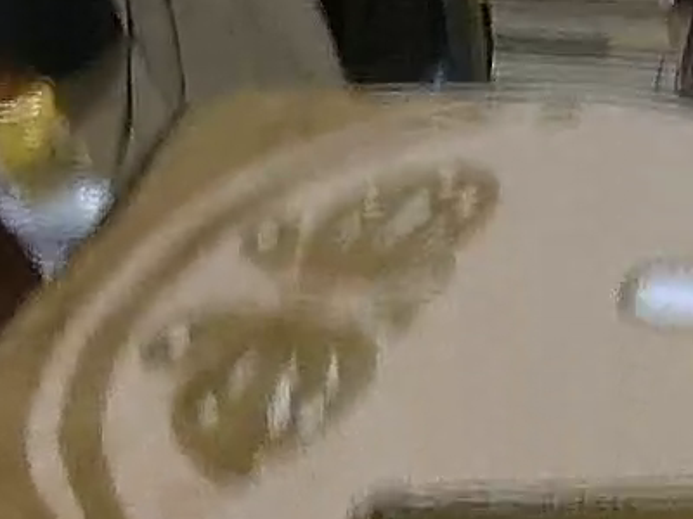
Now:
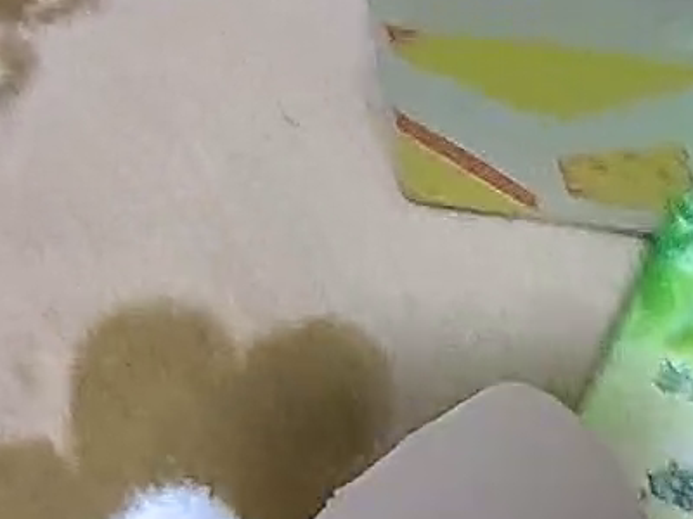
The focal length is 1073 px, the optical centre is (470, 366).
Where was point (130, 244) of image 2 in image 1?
out of view
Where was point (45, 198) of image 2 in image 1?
out of view
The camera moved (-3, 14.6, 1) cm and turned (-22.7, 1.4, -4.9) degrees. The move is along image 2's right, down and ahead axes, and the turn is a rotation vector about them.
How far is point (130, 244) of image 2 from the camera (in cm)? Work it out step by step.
In image 1: out of view, so can't triangulate
Depth ≈ 24.8 cm
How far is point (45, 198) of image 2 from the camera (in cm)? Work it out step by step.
In image 1: out of view, so can't triangulate
Depth ≈ 25.4 cm
